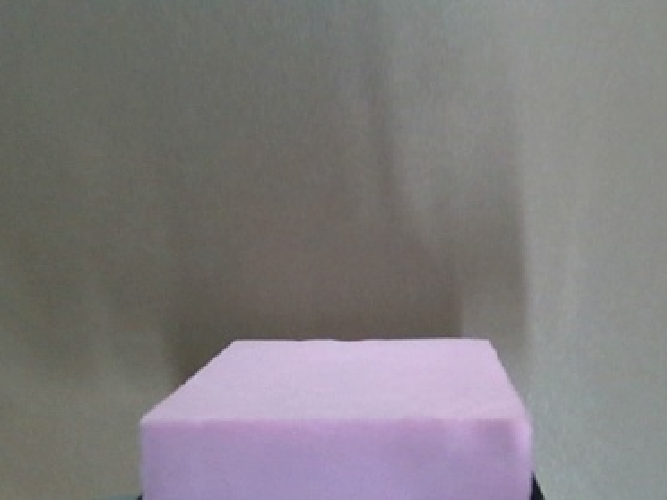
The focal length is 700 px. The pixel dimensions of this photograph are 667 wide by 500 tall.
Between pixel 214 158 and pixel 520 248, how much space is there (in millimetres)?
83

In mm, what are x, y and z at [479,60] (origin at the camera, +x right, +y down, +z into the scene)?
(38, -49, 176)

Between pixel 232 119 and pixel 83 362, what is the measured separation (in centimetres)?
7.5

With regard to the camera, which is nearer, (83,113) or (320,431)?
(320,431)

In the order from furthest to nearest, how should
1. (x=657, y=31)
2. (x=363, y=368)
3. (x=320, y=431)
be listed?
(x=657, y=31)
(x=363, y=368)
(x=320, y=431)

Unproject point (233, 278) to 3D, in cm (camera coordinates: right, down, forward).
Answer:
(-2.6, 0.7, 18.5)

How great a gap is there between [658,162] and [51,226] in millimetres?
160

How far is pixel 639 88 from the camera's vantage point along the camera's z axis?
0.576 feet

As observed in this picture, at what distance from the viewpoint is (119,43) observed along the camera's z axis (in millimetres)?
179

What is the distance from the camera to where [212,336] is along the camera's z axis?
0.187m

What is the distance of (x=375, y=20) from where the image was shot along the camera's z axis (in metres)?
0.176

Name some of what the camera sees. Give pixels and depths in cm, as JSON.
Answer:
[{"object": "pink block", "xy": [334, 477], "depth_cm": 10.9}]

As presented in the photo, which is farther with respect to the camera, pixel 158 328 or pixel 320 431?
pixel 158 328

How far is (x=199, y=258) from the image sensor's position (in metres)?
0.185

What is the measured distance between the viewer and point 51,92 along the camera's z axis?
18.1cm

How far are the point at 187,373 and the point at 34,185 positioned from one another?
6.2 centimetres

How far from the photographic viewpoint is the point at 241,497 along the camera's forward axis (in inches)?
4.36

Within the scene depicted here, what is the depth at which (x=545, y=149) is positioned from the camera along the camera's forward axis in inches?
7.02
